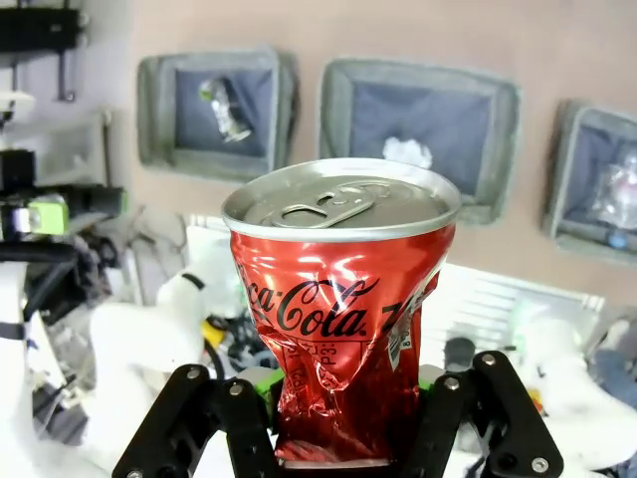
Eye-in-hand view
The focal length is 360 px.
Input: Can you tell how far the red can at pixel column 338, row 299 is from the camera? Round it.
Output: 9 cm
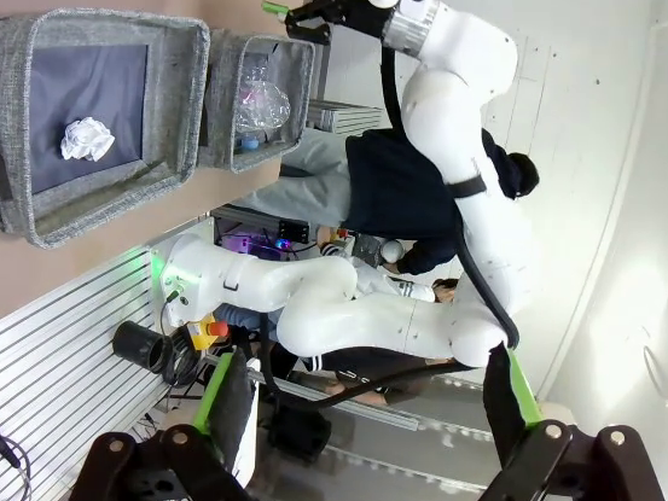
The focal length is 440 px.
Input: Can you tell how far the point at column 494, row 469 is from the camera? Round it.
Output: 319 cm
